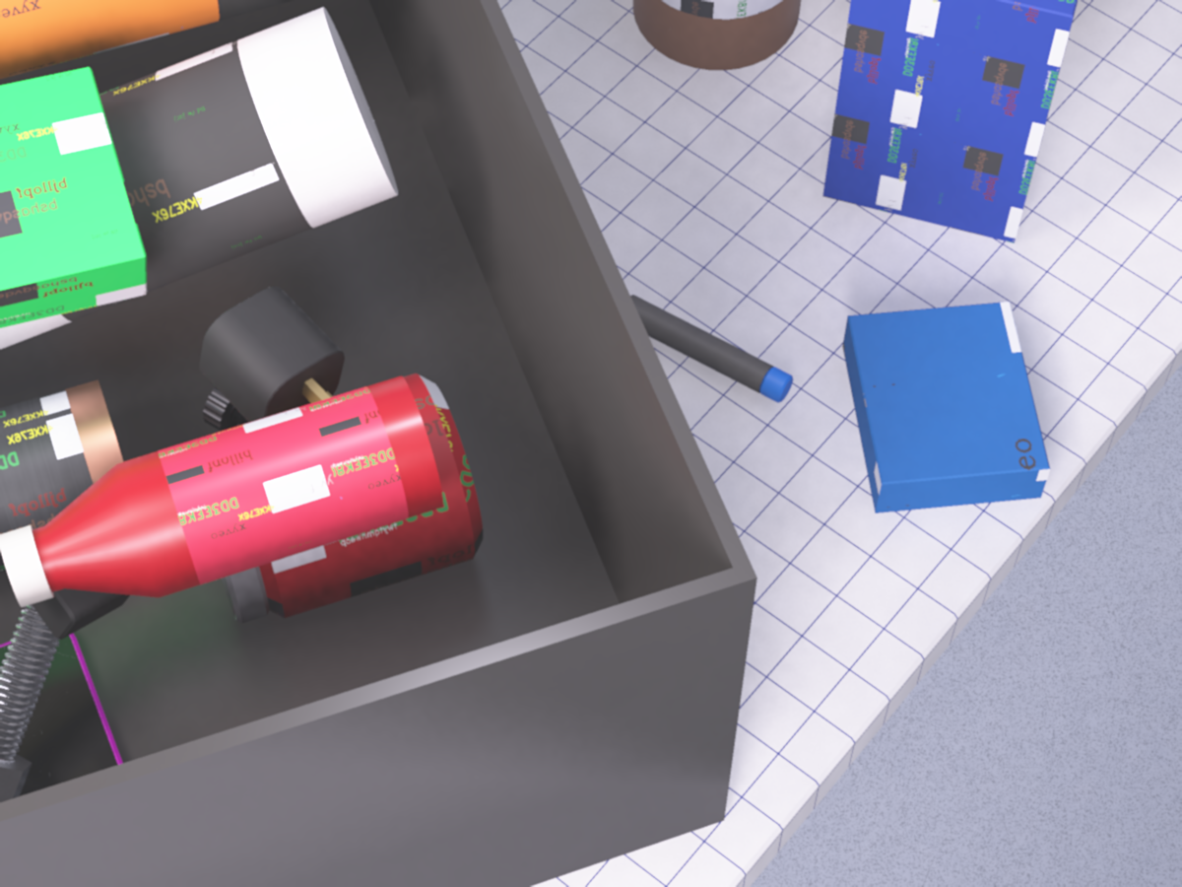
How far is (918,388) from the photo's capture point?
113.7cm

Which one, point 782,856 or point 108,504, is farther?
point 782,856

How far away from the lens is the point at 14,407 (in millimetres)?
1085

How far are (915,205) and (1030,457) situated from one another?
16.0cm

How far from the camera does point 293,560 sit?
1.040 metres

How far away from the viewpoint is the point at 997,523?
113.2 cm

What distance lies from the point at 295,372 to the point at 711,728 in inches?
8.99

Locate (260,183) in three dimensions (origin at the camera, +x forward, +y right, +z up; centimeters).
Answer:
(105.0, -14.1, 11.1)

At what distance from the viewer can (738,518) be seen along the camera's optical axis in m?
1.132

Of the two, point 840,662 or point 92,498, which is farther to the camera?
point 840,662

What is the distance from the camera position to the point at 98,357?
117.2 cm

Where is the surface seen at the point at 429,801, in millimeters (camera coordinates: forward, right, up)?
(928, -61, -135)

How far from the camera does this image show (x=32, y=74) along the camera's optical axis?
126.2cm

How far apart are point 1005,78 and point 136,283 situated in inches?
15.77

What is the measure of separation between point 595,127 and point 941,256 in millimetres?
188

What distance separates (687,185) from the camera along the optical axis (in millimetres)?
1232

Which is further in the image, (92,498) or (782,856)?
(782,856)
